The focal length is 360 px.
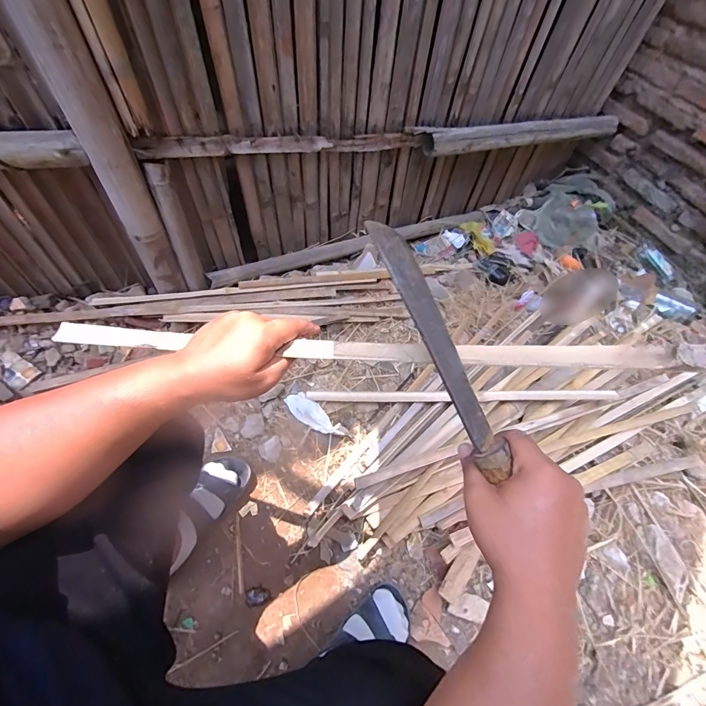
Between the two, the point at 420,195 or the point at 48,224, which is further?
the point at 420,195

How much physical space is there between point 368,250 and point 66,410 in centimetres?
89.2

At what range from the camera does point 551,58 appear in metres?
0.94

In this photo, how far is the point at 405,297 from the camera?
30.4 cm

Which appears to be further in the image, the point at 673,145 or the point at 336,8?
the point at 673,145

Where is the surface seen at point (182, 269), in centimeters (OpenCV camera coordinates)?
(-40.0, -19.6, 84.6)

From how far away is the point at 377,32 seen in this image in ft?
2.43

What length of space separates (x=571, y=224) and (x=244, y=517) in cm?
134.4

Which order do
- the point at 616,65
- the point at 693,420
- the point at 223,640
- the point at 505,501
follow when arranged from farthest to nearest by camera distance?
the point at 616,65
the point at 693,420
the point at 223,640
the point at 505,501

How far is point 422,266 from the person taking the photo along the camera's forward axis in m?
1.13

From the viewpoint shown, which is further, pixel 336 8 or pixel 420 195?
pixel 420 195

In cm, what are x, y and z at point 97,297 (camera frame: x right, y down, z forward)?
(-63.1, -13.7, 89.3)

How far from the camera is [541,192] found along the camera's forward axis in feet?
4.12

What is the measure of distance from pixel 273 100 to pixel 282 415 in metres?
0.67

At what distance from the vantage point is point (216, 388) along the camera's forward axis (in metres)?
0.34

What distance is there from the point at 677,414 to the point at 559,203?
74.1 centimetres

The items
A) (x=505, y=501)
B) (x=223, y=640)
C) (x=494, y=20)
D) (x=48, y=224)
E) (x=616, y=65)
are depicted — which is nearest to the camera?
(x=505, y=501)

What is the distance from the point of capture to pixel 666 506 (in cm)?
78.1

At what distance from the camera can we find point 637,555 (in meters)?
0.72

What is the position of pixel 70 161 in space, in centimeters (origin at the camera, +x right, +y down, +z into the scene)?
(-50.5, -34.2, 64.6)

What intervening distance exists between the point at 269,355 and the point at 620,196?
146.4cm

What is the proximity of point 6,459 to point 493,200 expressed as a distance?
1374 millimetres

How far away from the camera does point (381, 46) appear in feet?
2.50
